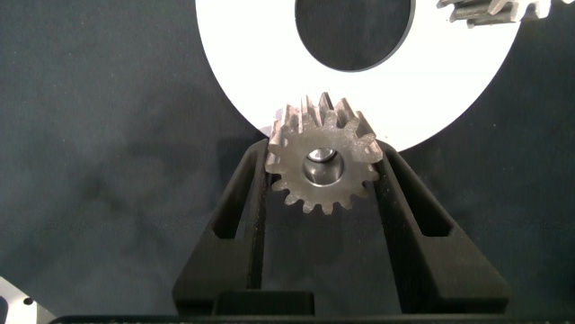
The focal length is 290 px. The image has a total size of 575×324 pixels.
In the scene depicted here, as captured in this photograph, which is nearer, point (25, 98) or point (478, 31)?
point (478, 31)

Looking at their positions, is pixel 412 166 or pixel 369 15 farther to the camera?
pixel 412 166

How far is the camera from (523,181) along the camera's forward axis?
0.153 meters

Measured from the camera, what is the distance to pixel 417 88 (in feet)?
0.438

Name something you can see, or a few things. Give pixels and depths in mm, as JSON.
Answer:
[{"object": "small grey spur gear", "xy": [323, 166], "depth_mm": 112}, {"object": "white disc", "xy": [243, 81], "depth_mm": 137}]

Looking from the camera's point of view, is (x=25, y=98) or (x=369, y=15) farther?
(x=25, y=98)

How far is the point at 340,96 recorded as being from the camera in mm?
138

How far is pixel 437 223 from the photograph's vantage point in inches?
3.28

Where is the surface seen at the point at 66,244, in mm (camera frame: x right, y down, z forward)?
(-151, 55, 195)

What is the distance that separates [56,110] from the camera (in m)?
0.158

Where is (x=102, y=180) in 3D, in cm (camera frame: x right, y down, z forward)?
(-11.3, 1.1, 17.3)

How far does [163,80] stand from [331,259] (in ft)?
0.459

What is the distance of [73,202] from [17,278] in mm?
90

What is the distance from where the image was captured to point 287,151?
0.327ft

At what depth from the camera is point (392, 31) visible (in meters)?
0.130

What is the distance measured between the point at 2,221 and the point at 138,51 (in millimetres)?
156

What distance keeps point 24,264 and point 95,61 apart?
16.2 cm

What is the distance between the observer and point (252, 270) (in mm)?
71
